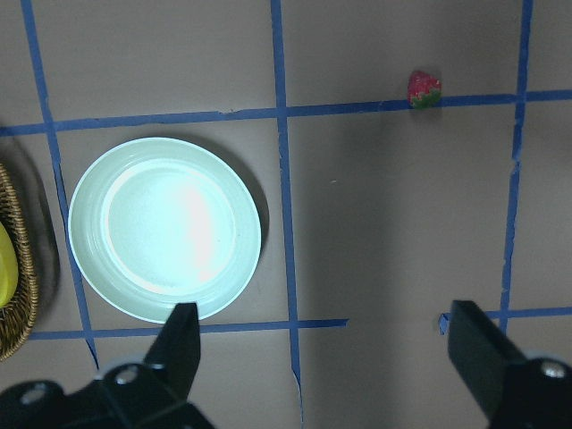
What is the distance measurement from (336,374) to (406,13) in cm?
39.7

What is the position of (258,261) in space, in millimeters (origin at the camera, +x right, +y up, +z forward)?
(-38, -53, 461)

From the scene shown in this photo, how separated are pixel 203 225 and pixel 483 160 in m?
0.30

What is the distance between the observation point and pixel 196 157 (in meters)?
0.42

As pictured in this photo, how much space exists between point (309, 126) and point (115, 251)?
24.7 centimetres

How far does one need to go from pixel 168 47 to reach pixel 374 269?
31.2 centimetres

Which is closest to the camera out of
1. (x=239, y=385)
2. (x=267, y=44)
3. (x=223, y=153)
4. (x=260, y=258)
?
(x=267, y=44)

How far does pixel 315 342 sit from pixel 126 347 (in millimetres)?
220

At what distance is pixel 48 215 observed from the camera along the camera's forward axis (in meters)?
0.45

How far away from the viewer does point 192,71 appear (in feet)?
1.35

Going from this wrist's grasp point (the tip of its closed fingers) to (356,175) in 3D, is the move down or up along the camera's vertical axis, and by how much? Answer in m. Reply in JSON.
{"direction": "up", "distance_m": 0.078}

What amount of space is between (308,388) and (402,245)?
207 mm

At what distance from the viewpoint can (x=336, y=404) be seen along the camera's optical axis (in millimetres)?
506

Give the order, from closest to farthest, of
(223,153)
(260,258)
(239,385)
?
(223,153) < (260,258) < (239,385)

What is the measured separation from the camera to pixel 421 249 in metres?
0.46

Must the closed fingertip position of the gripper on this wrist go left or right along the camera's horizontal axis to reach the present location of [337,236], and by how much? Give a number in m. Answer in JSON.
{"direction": "right", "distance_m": 0.036}

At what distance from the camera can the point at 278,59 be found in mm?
408

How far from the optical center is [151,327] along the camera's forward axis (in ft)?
1.58

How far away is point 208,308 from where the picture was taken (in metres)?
0.46

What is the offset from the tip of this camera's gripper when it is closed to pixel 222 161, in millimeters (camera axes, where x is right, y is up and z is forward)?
(-81, 89, 249)

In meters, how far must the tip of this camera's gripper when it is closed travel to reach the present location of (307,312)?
0.33

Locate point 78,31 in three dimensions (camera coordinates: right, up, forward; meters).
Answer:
(-0.208, 0.176, 0.403)

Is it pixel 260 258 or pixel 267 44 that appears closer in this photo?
pixel 267 44

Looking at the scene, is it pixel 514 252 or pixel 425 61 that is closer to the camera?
pixel 425 61

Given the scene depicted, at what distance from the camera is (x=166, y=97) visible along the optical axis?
41.8cm

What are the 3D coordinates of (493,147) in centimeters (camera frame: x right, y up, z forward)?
(20.5, 6.7, 42.8)
